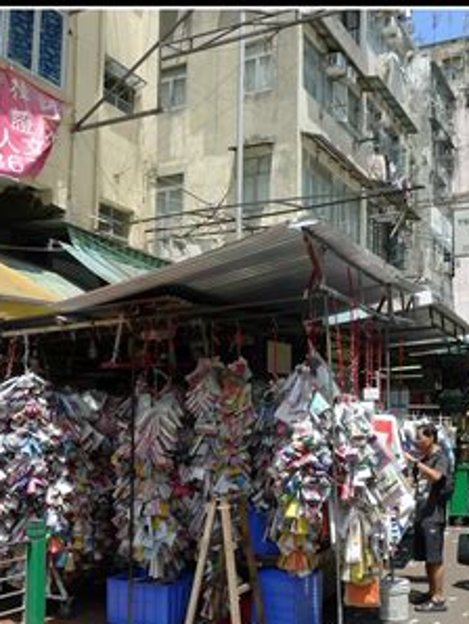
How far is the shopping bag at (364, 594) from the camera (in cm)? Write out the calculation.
Edge pixels: (344, 594), (380, 594)
True size: about 31.5 cm
Apparent size = 380 - 344 = 36 px
Focal length: about 730 px
Distance = focal length * true size / apparent size = 730 * 31.5 / 36 = 638.8 cm
